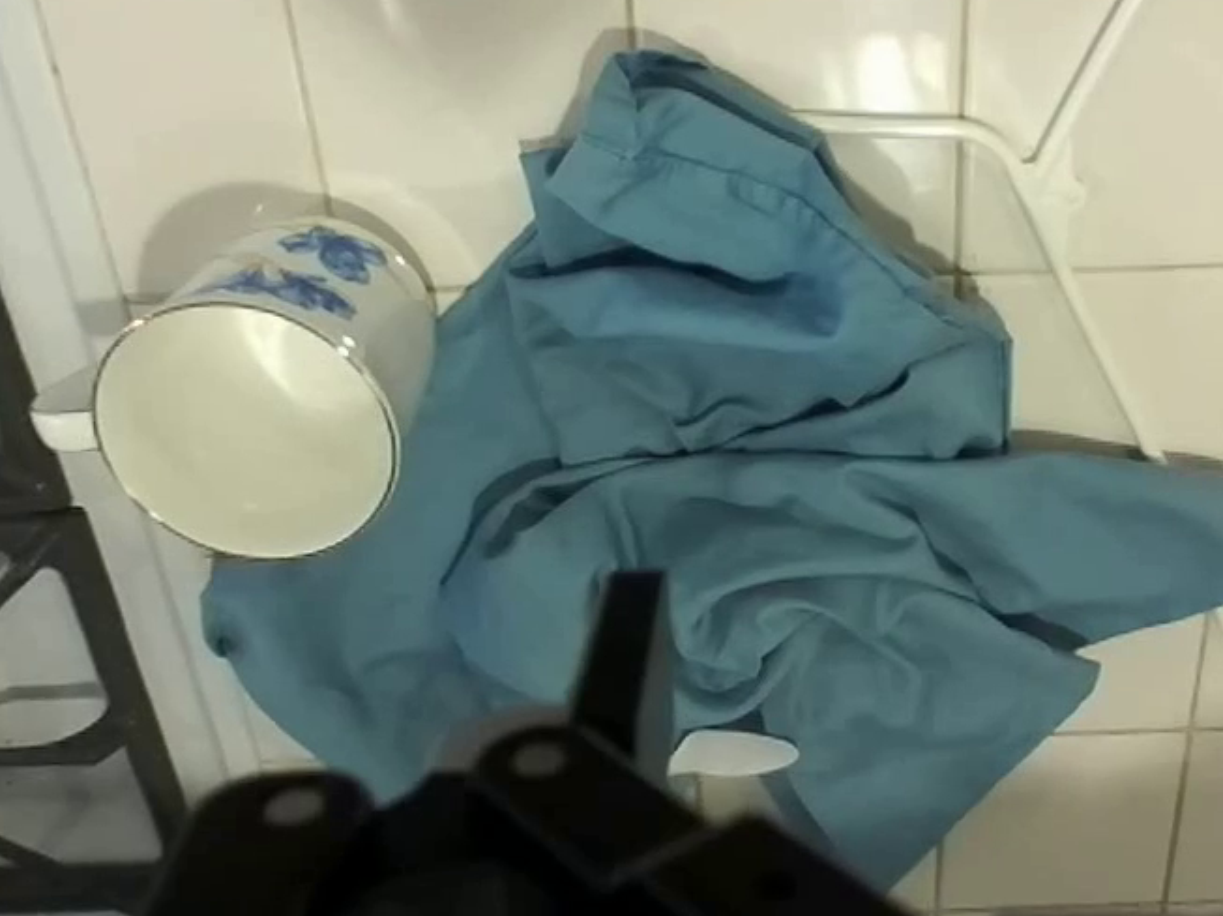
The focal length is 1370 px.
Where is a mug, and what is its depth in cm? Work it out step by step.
Pixel: (242, 405)
Edge pixels: (140, 507), (423, 285)
Apparent span = √((423 - 140)² + (507 - 285)²) = 360 px
Physical span ≈ 11.3 cm
Distance from the camera = focal length × physical span / apparent span = 1370 × 11.3 / 360 = 43.0 cm
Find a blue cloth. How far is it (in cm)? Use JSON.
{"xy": [716, 405], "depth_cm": 50.8}
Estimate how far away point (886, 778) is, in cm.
58.2
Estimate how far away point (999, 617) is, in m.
0.550
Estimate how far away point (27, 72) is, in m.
0.461
